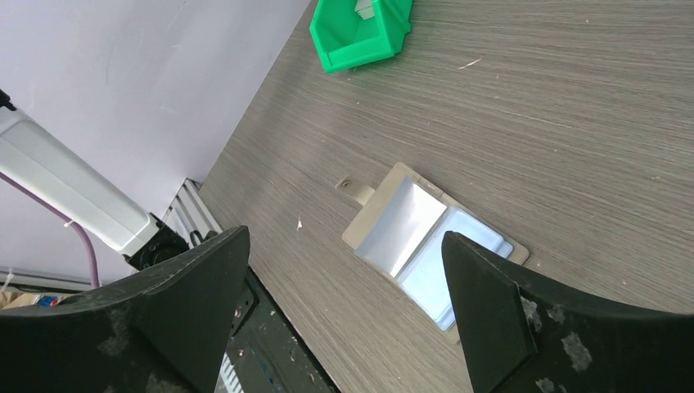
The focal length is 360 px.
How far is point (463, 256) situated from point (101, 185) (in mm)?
424

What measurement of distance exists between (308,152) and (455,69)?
23.7 cm

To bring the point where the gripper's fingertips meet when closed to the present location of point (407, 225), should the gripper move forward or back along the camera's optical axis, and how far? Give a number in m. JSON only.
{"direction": "forward", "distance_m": 0.206}

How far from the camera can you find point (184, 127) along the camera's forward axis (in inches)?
28.35

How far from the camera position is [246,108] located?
771 millimetres

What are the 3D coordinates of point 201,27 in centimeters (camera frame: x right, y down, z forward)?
(-27.5, -31.8, 65.5)

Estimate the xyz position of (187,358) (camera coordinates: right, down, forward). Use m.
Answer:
(-0.044, 0.044, 0.097)

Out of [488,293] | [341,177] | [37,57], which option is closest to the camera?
[488,293]

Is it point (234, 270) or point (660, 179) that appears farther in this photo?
point (660, 179)

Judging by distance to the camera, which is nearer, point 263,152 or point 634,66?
point 634,66

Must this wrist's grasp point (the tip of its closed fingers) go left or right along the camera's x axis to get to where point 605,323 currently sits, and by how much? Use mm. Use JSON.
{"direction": "right", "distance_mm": 43}

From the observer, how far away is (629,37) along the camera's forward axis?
0.996 ft

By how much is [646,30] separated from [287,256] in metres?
0.444

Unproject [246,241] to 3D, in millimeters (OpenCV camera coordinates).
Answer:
(-45, 19, 154)

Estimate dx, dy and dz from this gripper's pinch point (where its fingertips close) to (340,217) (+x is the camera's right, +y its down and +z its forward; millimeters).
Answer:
(-7, 8, 297)

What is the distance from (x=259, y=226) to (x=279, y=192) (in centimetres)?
6.0

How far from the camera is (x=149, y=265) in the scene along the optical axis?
0.448 m

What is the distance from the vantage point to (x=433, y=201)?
0.354 metres

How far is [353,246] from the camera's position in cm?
37.5

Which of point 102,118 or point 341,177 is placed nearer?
point 341,177

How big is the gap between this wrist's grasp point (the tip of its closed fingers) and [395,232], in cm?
21.3

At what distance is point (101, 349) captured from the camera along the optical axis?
2.48 inches

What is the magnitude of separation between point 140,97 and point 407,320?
0.621 meters

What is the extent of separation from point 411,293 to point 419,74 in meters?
0.270

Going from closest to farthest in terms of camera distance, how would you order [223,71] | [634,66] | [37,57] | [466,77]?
[634,66] < [466,77] < [37,57] < [223,71]

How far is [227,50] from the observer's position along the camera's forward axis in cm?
69.7

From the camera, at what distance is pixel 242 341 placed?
480 mm
